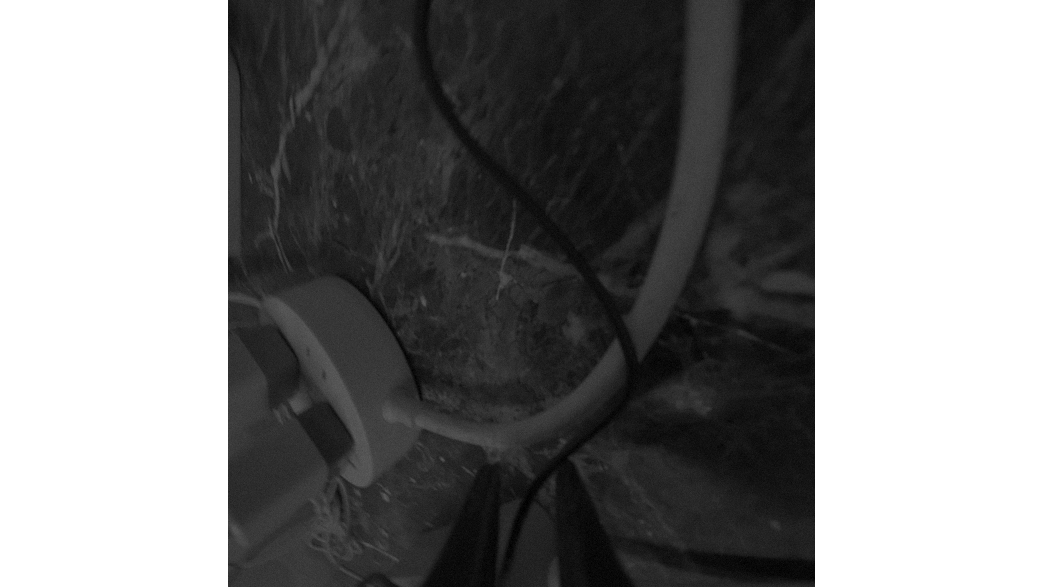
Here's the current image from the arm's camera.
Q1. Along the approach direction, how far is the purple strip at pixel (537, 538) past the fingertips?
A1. Looking down the gripper's axis, the fingertips are behind the purple strip at pixel (537, 538) by 0.9 centimeters.

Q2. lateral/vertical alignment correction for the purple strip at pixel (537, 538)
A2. In the wrist camera view, aligning the jaws with the purple strip at pixel (537, 538) takes a move of 0.5 centimeters to the right and 4.6 centimeters down.

